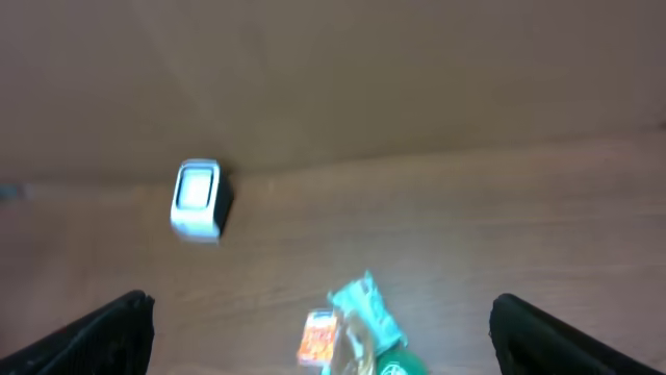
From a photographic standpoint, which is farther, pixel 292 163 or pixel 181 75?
pixel 292 163

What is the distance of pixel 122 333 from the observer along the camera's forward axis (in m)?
0.07

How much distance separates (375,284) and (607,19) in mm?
487

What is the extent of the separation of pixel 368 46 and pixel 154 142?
489 millimetres

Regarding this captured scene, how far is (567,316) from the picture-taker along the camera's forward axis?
46.2cm

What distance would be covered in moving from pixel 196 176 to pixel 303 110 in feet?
0.76

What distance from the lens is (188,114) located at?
0.63 meters

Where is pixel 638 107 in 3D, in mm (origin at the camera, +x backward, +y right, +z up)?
(-555, 512, 130)

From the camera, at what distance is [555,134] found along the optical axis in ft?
2.01

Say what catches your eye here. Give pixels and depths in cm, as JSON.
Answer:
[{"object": "scanner", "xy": [199, 198], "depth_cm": 61.1}]

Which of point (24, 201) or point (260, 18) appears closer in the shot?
point (260, 18)

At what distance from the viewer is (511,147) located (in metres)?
0.61

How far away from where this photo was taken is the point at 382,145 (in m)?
0.67

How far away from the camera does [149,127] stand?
67.0 cm

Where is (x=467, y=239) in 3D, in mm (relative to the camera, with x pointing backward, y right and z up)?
(-544, 222, -86)

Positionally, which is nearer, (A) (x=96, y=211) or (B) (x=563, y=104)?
(B) (x=563, y=104)

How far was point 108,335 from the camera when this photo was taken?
2.80 inches
